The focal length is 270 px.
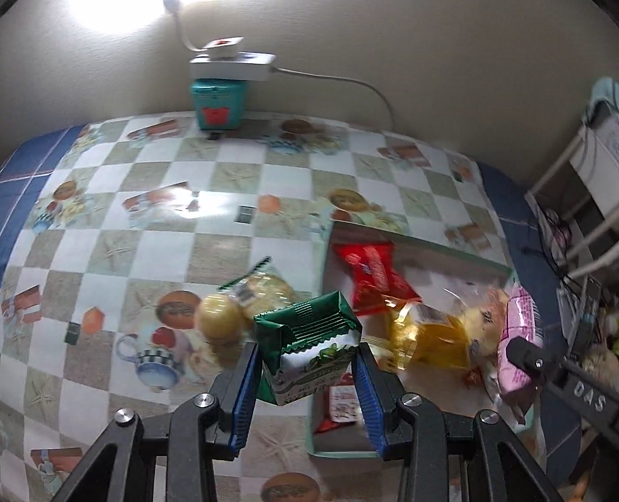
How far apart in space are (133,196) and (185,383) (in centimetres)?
24.5

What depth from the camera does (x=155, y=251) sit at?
26.3cm

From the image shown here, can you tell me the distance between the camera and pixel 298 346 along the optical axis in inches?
4.15

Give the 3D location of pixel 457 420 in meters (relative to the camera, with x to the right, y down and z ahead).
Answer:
(0.047, 0.051, 0.062)

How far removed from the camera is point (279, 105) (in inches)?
16.76

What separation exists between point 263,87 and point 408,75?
24.7cm

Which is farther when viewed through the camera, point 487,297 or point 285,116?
point 285,116

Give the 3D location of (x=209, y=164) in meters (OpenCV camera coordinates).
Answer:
(-0.136, -0.123, 0.345)

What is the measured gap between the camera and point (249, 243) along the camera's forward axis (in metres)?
0.289

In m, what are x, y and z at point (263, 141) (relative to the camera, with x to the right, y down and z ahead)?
(-0.069, -0.169, 0.388)

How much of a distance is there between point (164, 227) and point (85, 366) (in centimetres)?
18.0

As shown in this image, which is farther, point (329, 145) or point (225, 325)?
point (329, 145)

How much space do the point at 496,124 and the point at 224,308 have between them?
24.17 inches

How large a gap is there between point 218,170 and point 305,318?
29.1cm

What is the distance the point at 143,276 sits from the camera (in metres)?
0.246

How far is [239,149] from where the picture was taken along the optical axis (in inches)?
14.54

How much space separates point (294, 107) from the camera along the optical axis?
43.1 centimetres

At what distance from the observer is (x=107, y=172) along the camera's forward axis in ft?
1.018

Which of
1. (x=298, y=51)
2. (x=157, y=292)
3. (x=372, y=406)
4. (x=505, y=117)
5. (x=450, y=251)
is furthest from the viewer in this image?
(x=505, y=117)

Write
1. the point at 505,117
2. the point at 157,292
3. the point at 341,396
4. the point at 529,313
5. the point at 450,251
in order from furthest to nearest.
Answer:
the point at 505,117, the point at 450,251, the point at 157,292, the point at 341,396, the point at 529,313

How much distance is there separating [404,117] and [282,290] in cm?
41.5

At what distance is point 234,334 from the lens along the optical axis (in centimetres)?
23.1

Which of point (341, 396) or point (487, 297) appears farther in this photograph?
point (487, 297)
